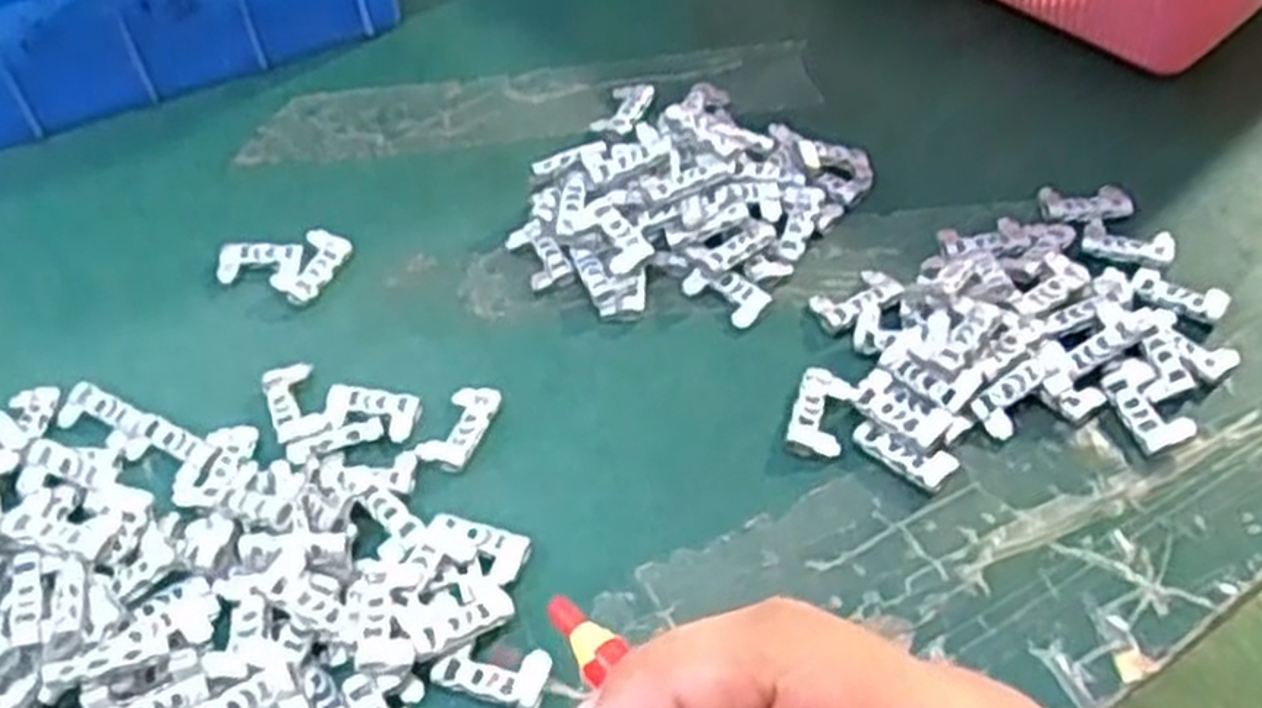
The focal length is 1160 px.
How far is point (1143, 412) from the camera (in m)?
0.35
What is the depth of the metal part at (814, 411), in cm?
36.2
